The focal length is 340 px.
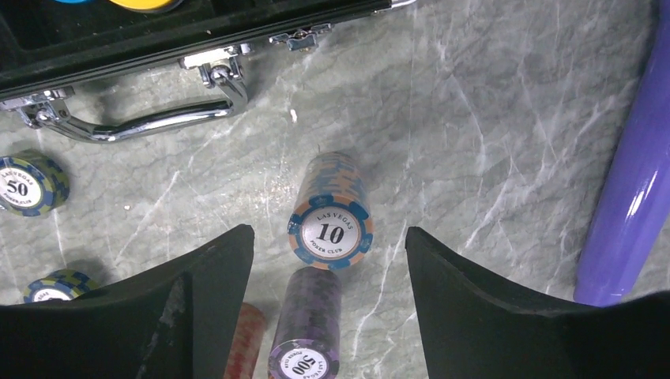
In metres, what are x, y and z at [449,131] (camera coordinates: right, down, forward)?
(0.065, -0.034, 0.207)

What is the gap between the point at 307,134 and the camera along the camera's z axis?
0.208m

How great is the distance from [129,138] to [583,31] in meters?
0.267

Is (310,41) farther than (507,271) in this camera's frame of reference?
No

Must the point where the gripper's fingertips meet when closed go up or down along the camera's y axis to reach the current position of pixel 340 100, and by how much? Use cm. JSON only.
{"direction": "up", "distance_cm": 7.0}

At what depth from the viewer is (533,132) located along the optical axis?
0.207 m

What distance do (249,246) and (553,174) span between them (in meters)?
0.192

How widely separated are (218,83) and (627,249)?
25.3 centimetres

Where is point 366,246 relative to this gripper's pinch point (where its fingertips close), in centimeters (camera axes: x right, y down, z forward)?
(1.7, 0.9, 1.2)

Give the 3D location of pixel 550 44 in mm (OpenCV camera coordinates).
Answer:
(116, -79, 188)

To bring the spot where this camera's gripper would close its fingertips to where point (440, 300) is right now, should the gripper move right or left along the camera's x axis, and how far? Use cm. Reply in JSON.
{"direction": "right", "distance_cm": 3.3}

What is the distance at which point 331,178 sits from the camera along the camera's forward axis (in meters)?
0.168

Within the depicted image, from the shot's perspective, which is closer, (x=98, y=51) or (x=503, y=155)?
(x=98, y=51)

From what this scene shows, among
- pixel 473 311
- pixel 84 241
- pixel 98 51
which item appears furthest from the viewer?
pixel 84 241

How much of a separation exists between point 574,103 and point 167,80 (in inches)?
9.35

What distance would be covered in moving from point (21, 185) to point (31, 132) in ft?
0.109

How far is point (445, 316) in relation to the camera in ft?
0.298

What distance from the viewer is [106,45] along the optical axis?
0.153 meters

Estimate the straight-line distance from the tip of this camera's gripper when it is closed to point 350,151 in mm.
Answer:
76

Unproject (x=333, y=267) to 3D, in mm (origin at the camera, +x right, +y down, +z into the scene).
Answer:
(-4, 38, 166)

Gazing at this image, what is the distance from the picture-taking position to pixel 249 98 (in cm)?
20.0

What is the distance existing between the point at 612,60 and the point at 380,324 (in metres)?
0.228

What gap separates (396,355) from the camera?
10.95 inches

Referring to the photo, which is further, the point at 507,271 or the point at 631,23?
the point at 507,271

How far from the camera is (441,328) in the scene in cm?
9.4

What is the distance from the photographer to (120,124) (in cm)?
20.4

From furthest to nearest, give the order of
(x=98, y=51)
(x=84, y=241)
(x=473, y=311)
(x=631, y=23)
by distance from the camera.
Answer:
(x=84, y=241) → (x=631, y=23) → (x=98, y=51) → (x=473, y=311)
